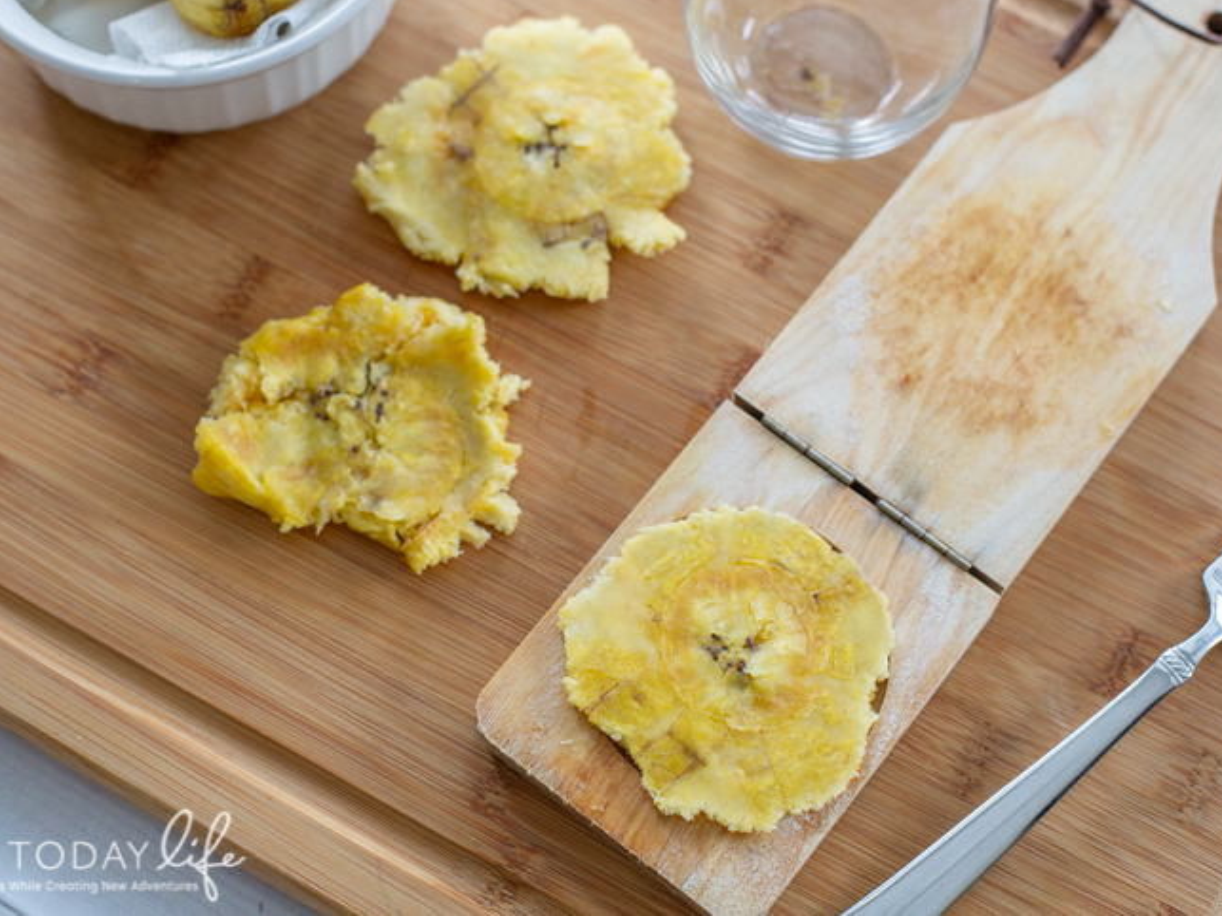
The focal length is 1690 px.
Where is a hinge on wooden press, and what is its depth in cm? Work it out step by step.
Pixel: (865, 491)
Endpoints: (744, 405), (994, 584)
Span in the image = √((994 - 744)² + (584 - 405)²) = 307 px
Physical span ≈ 8.0 cm
Depth = focal length × physical span / span in the image = 1690 × 8.0 / 307 = 44.0 cm
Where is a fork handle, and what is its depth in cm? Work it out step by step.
Pixel: (1019, 802)
Endpoints: (844, 913), (1190, 658)
Span in the image = √((1190 - 844)² + (913 - 658)²) = 430 px
Physical span ≈ 10.7 cm
Depth = focal length × physical span / span in the image = 1690 × 10.7 / 430 = 42.1 cm
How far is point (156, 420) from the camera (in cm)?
45.3
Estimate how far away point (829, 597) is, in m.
0.426
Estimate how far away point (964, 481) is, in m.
0.440
